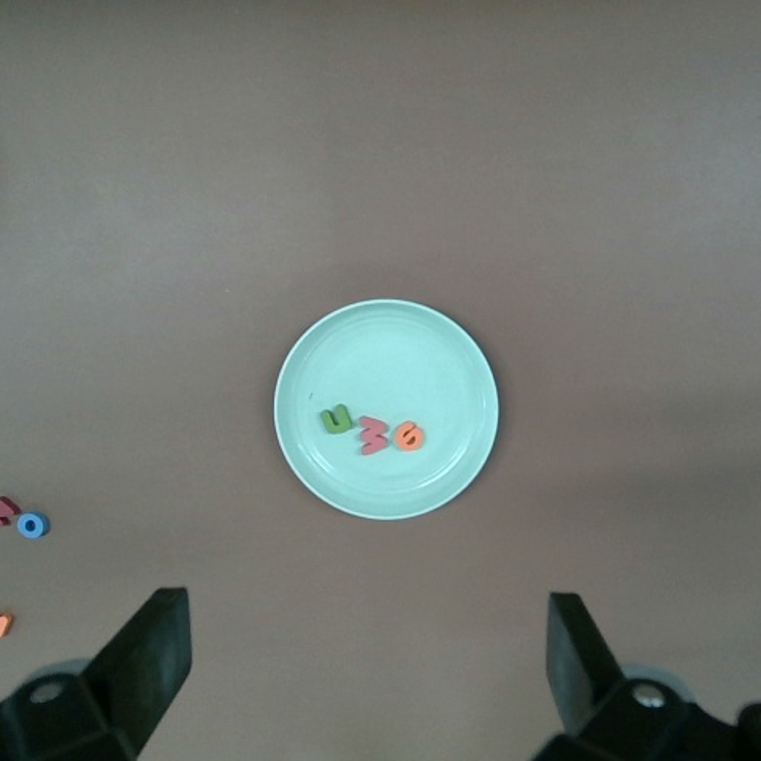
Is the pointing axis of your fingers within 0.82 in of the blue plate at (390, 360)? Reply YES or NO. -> NO
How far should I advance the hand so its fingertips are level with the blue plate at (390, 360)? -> Roughly 39.8 cm ahead of the tips.
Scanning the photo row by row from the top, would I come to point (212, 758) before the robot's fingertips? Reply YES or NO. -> NO.
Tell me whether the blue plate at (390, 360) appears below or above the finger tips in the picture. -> In the picture, the blue plate at (390, 360) is above the finger tips.
